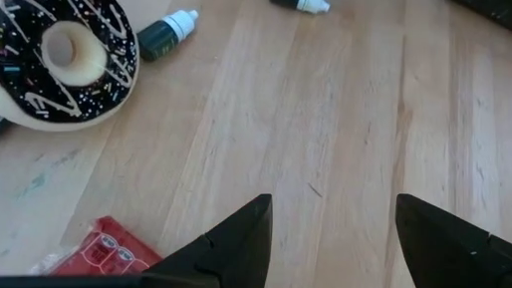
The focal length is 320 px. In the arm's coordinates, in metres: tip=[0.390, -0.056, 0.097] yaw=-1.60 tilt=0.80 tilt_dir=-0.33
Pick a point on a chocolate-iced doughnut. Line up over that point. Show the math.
Chocolate-iced doughnut: pixel (49, 1)
Spot straight below the gripper: (273, 241)
Gap right in the image ≈ -0.120 m
Gap up in the image ≈ 0.093 m
Image right, in the arm's axes = (cos(yaw), sin(yaw)) = (cos(-1.60), sin(-1.60)) = (-0.029, -1.000)
Image up, in the arm's axes = (-sin(yaw), cos(yaw)) = (1.000, -0.029)
Move = gap right * image right + gap up * image up = -0.120 * (-0.029, -1.000) + 0.093 * (1.000, -0.029) = (0.096, 0.117) m
Target = tip + move = (0.390, -0.056) + (0.096, 0.117) = (0.486, 0.061) m
Length of the move = sqrt(0.096^2 + 0.117^2) = 0.151 m
Lined up before moving (within 0.02 m)? 0.151 >= 0.02, so no
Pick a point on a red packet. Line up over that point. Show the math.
Red packet: pixel (112, 254)
Spot straight below the gripper: (273, 241)
Gap right in the image ≈ -0.083 m
Gap up in the image ≈ -0.011 m
Image right, in the arm's axes = (cos(yaw), sin(yaw)) = (cos(-1.60), sin(-1.60)) = (-0.029, -1.000)
Image up, in the arm's axes = (-sin(yaw), cos(yaw)) = (1.000, -0.029)
Move = gap right * image right + gap up * image up = -0.083 * (-0.029, -1.000) + (-0.011) * (1.000, -0.029) = (-0.009, 0.083) m
Target = tip + move = (0.390, -0.056) + (-0.009, 0.083) = (0.381, 0.027) m
Length of the move = sqrt((-0.009)^2 + 0.083^2) = 0.083 m
Lined up before moving (within 0.02 m)? 0.083 >= 0.02, so no
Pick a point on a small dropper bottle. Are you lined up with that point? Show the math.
Small dropper bottle: pixel (159, 37)
Spot straight below the gripper: (273, 241)
Gap right in the image ≈ -0.083 m
Gap up in the image ≈ 0.122 m
Image right, in the arm's axes = (cos(yaw), sin(yaw)) = (cos(-1.60), sin(-1.60)) = (-0.029, -1.000)
Image up, in the arm's axes = (-sin(yaw), cos(yaw)) = (1.000, -0.029)
Move = gap right * image right + gap up * image up = -0.083 * (-0.029, -1.000) + 0.122 * (1.000, -0.029) = (0.124, 0.079) m
Target = tip + move = (0.390, -0.056) + (0.124, 0.079) = (0.514, 0.023) m
Length of the move = sqrt(0.124^2 + 0.079^2) = 0.147 m
Lined up (within 0.02 m)? 0.147 >= 0.02, so no
